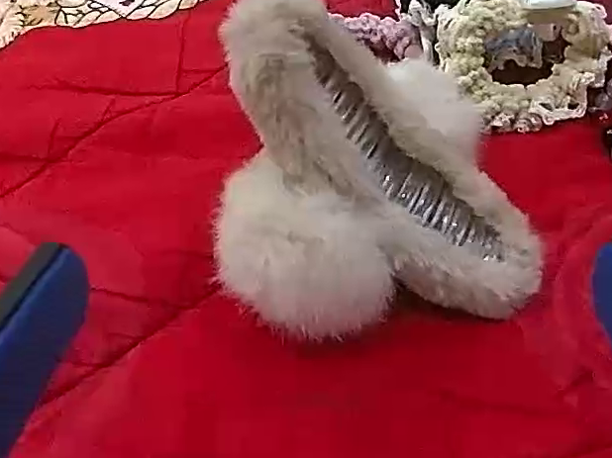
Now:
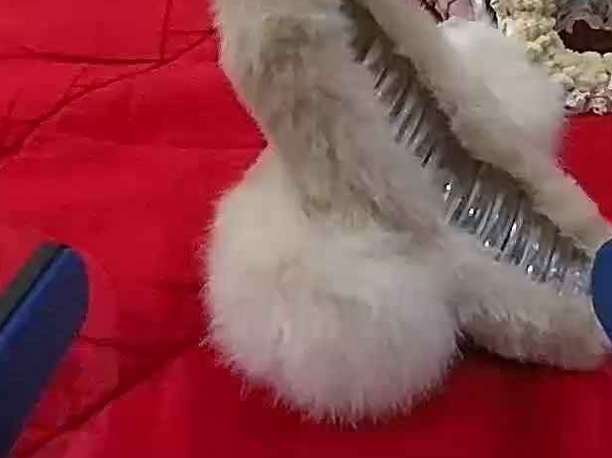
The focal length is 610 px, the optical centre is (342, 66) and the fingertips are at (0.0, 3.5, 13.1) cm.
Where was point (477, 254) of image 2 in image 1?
[407, 220]
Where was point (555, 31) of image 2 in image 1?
[484, 67]
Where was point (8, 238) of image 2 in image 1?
[57, 225]
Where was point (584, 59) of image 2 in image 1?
[509, 90]
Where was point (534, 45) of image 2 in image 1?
[465, 78]
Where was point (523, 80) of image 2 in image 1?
[450, 104]
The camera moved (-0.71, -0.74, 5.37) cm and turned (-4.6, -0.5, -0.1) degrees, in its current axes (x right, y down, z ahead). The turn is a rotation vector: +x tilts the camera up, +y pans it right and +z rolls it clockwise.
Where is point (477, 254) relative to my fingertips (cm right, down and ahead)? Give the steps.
Same point in image 1: (407, 220)
Lens distortion: small
With the camera's turn undone = (407, 220) rotated by (4.6, 0.5, 0.1) degrees = (411, 169)
Shift in y = 169 - 254 = -85 px
Pixels from centre = 169 - 66 = 103 px
Depth = (focal length · move down - pixels from centre · move ahead) / shift = (610 · (-0.74) - 103 · 5.37) / (-85) = (-451.4 - 553.11) / (-85) = -1004.51 / (-85) = 11.8 cm
Right of the camera ≈ 2.8 cm
Down from the camera ≈ 3.8 cm
Offset = (right, down, depth) - fingertips = (2.8, 3.8, 11.8) - (0.0, 3.5, 13.1) = (2.8, 0.3, -1.3) cm
Would closing now pinch that exact spot? maybe
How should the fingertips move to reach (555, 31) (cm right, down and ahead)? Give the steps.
Same point in image 1: (484, 67)
Lens distortion: too large to triangulate
Depth by eye ≈ 17.0 cm
Right of the camera ≈ 6.2 cm
Down from the camera ≈ -1.0 cm
Offset = (right, down, depth) - fingertips = (6.2, -1.0, 17.0) - (0.0, 3.5, 13.1) = (6.2, -4.5, 3.9) cm
Would closing now pinch that exact spot? no
